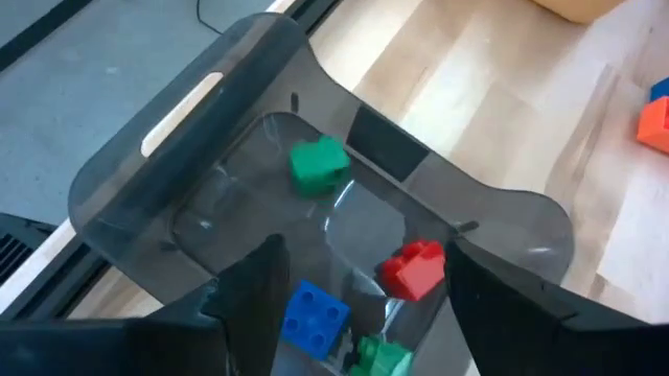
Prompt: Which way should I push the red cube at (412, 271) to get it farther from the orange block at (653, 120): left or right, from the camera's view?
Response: left

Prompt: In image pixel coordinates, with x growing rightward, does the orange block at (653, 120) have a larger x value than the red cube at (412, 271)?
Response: yes

